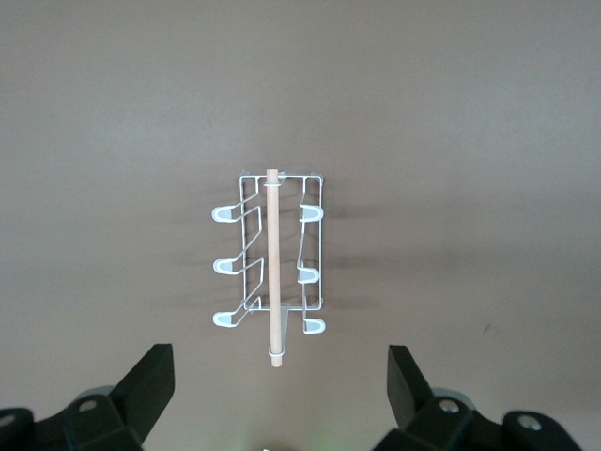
Guess how far point <4, 317> is from the lens.
1. 16.9 inches
2. 25.4 inches
3. 38.2 inches
4. 57.4 inches
2
Point <399, 349> — depth?
1. 12.3 inches
2. 6.1 inches
2
how far is point <127, 271> from point <219, 267> in real life
1. 31.4 inches
2. 14.8 inches
3. 10.2 inches
4. 21.6 inches
3
Pick the farther one: point <219, 267> or point <579, 15>.
1. point <219, 267>
2. point <579, 15>
2
what is distance of point <385, 365> to the camera
1. 51.2 inches
2. 101.2 inches
3. 13.1 inches
4. 25.9 inches
4
